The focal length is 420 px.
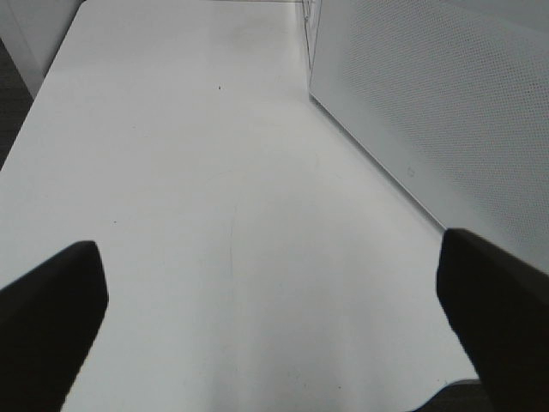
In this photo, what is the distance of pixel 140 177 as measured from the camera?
457 mm

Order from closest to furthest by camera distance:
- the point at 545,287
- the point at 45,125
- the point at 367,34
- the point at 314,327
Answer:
the point at 545,287 < the point at 314,327 < the point at 367,34 < the point at 45,125

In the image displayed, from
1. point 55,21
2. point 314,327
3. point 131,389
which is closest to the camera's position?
point 131,389

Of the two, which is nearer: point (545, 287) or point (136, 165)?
point (545, 287)

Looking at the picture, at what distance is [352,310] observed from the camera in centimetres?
37.4

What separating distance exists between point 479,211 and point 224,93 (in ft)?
1.10

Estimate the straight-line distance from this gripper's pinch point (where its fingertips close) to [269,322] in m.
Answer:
0.26

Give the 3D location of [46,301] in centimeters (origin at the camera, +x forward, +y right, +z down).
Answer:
(9.4, -5.0, 2.5)

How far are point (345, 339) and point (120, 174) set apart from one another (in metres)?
0.28

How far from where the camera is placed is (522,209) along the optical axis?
318 millimetres

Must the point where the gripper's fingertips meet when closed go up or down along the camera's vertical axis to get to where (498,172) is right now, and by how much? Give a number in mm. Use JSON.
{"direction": "up", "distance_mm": 43}

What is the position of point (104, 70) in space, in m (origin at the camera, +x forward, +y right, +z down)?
(0.566, -0.224, -0.154)

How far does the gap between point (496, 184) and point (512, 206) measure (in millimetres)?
20

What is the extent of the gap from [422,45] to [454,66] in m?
0.04

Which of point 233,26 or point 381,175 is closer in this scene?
point 381,175

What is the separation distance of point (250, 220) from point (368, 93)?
0.579 feet

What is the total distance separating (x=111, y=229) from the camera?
41.5 centimetres

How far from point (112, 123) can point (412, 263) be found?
1.213ft

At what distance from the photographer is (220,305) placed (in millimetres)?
372

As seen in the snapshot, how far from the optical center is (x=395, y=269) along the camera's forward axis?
400 mm

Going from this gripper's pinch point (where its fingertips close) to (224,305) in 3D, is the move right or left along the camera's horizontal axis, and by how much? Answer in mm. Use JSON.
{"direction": "left", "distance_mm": 42}

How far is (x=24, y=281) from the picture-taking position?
0.10 meters

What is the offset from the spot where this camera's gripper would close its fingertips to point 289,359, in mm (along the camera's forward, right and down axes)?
(225, 14, 108)

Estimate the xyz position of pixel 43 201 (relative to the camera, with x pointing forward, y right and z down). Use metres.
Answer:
(0.433, -0.233, 0.014)

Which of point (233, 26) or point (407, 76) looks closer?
point (407, 76)

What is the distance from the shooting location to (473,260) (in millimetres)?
104

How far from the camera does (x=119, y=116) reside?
514 mm
